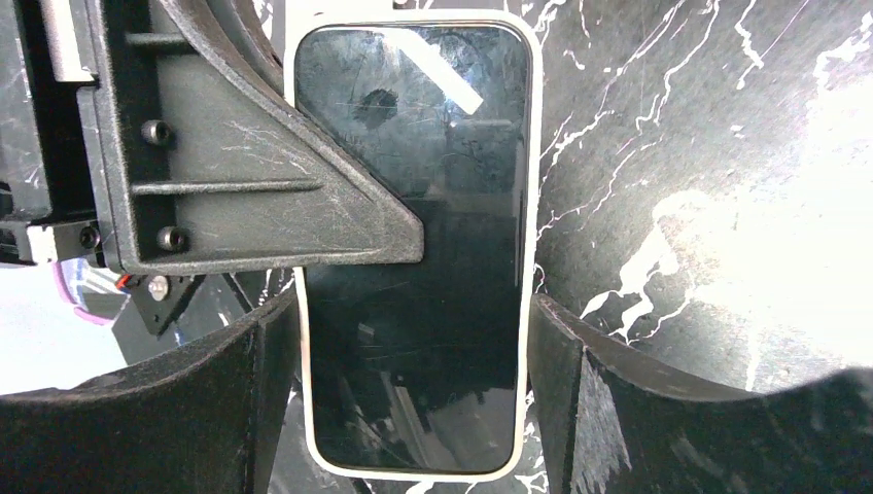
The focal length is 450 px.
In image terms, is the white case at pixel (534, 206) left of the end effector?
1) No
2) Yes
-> 1) No
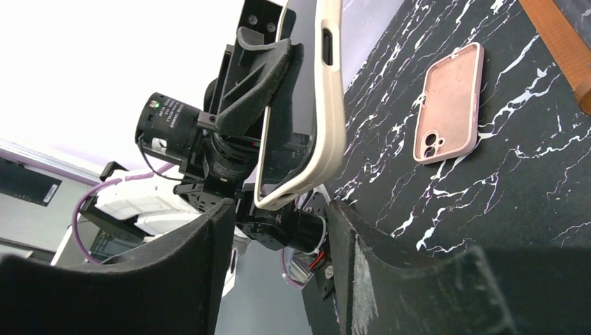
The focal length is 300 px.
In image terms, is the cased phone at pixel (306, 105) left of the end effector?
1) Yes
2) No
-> 2) No
